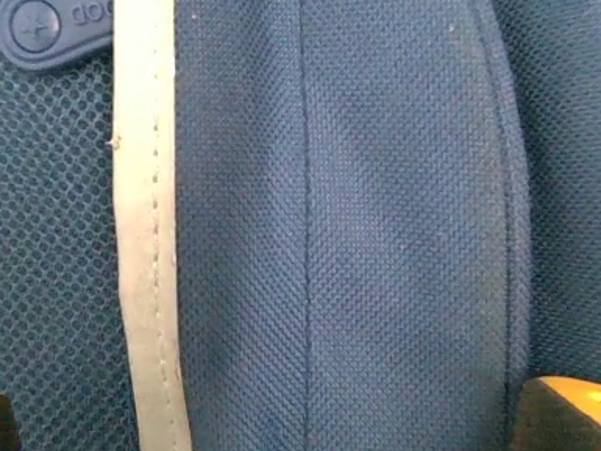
please estimate depth for the spot at pixel (433, 269)
A rough figure will do. Reply in plain English.
Estimated at 10cm.
Based on this photo, what's the distance between the spot at pixel (334, 308) and the spot at pixel (561, 147)? A rough figure will do. Reply in plain English.
4cm or so.
What is the depth value of the spot at pixel (583, 337)? A rough figure will do. Reply in plain English.
I'd say 10cm.
I want to know how far the spot at pixel (593, 46) is from the camera. A rough figure will do. Reply in plain English.
The spot at pixel (593, 46) sits about 10cm away.
How far is the spot at pixel (433, 269) from the spot at pixel (122, 81)? A rough figure will do. Reply in plain English.
Estimated: 6cm.
Please verify whether the lens is less than 5cm from the spot at pixel (561, 147).
no
